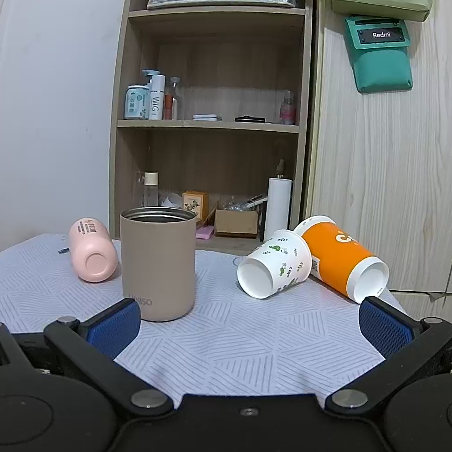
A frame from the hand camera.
If the taupe tumbler should be pushed away from the white leaf-print cup at 276,264, do the fingers go on its left or right side in the camera image?
A. left
B. right
Answer: B.
If the white leaf-print cup at 276,264 and the taupe tumbler were accidentally swapped, on which side of the white leaf-print cup at 276,264 would the taupe tumbler then be, right or left?
A. left
B. right
Answer: B.
